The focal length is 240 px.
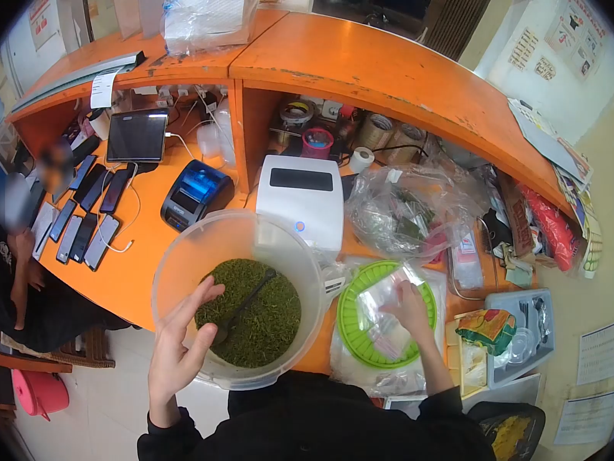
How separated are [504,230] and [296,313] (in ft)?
2.42

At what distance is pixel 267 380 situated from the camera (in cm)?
25.0

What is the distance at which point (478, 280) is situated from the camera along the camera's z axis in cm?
60.3

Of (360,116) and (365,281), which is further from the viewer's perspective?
(360,116)

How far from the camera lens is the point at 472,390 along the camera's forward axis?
1.305ft

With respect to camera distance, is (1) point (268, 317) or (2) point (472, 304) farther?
(2) point (472, 304)

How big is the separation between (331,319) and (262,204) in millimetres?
296

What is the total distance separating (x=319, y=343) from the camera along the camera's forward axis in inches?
18.95

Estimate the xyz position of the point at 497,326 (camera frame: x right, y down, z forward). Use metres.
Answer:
(0.429, 0.215, 0.368)

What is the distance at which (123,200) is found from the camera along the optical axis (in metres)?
0.56

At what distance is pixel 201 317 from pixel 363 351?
1.119 feet

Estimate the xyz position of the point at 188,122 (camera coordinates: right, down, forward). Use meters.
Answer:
(-0.449, -0.408, 0.744)

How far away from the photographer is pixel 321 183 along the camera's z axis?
18.98 inches

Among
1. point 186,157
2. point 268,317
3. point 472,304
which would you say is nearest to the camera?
point 268,317

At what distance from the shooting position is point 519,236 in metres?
0.51

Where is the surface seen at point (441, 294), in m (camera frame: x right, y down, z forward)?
(0.351, 0.167, 0.529)

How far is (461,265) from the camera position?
608 millimetres

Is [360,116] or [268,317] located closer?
[268,317]

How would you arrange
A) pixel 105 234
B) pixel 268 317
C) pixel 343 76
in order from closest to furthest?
pixel 343 76 → pixel 268 317 → pixel 105 234

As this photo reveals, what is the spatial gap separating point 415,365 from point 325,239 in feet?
1.23

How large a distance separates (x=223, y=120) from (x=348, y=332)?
1.839 feet

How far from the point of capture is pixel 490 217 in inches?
25.86

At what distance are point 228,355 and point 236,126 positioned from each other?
431 mm
